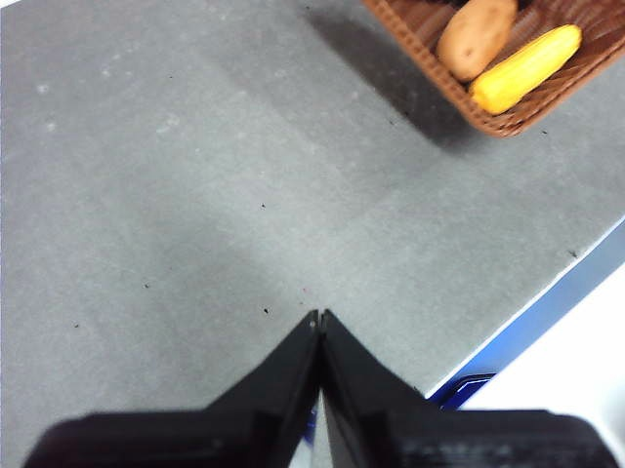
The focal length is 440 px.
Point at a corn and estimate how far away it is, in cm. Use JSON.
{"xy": [500, 87], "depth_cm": 43.2}
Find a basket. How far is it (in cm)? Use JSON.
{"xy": [417, 21], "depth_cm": 55.9}
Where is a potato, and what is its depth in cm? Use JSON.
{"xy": [476, 34], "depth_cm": 45.4}
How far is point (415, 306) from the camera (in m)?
0.429
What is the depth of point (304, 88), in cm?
56.4
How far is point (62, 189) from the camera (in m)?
0.500
